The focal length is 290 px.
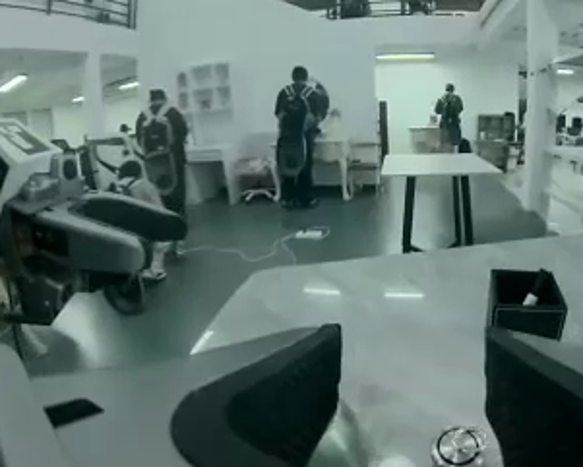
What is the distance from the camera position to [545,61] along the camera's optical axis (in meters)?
1.668

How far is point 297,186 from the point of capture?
12.493 feet

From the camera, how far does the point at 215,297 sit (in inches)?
86.53

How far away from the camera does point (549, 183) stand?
81.81 inches

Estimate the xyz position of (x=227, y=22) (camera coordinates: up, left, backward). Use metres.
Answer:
(2.873, 1.124, -3.738)

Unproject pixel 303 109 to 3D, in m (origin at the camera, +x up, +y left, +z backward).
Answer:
(1.508, -0.076, -3.500)

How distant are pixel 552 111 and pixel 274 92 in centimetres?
345.5

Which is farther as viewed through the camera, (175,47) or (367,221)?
(175,47)

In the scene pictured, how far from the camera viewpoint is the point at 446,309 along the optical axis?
0.465 metres

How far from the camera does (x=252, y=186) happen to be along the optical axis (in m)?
4.274

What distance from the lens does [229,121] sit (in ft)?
13.654

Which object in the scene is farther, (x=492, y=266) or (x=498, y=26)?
(x=498, y=26)

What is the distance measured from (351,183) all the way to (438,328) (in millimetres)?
3478

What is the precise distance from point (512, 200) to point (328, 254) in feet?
7.709

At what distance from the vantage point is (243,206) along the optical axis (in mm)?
4074

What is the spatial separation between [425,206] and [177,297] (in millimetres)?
2594

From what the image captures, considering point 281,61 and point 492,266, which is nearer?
point 492,266

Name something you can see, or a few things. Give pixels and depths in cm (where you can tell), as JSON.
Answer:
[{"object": "cup", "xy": [334, 466]}, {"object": "lid", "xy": [458, 452], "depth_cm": 22.5}]
